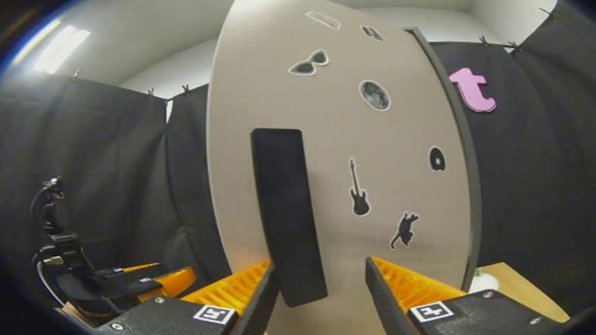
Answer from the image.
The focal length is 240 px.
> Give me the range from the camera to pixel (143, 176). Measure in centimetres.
About 91.4 centimetres.
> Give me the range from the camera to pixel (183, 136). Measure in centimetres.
About 115.5 centimetres.
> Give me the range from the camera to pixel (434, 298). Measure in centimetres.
About 7.1 centimetres.
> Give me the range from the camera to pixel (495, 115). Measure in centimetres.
About 75.2 centimetres.
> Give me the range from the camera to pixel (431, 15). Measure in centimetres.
About 157.1 centimetres.
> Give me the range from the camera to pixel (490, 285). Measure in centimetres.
About 36.5 centimetres.
